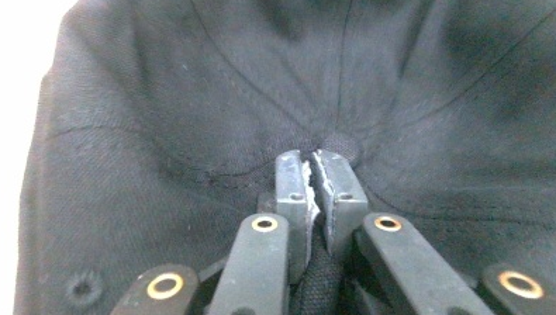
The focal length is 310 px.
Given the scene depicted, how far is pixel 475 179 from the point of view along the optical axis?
126 mm

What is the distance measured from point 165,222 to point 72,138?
0.041 m

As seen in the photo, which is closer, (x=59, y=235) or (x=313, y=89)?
(x=59, y=235)

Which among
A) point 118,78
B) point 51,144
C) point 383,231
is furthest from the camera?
point 118,78

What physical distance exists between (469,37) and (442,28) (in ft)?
0.046

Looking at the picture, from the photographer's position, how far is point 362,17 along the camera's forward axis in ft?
0.544

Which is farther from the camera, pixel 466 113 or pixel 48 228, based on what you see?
pixel 466 113

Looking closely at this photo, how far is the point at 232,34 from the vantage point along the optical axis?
0.536 feet

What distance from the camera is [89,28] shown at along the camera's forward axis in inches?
5.11

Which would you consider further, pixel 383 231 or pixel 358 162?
pixel 358 162

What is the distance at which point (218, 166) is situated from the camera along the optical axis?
13.4cm

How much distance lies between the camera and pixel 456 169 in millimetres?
133

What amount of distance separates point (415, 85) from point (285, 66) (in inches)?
2.80

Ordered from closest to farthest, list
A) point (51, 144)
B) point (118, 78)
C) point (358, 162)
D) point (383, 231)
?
point (383, 231) → point (51, 144) → point (118, 78) → point (358, 162)

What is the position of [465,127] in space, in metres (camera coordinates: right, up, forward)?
(0.089, 0.014, 0.145)

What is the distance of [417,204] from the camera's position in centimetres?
12.6

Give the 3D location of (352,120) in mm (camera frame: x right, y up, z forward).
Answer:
(40, 20, 166)

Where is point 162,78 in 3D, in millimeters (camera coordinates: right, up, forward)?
(-55, 38, 145)

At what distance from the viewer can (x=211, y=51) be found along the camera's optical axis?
16.2cm

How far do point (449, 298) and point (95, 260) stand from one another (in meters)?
0.087

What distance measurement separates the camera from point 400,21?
165mm

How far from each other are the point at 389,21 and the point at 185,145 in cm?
12.6

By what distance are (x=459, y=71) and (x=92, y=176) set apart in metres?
0.171
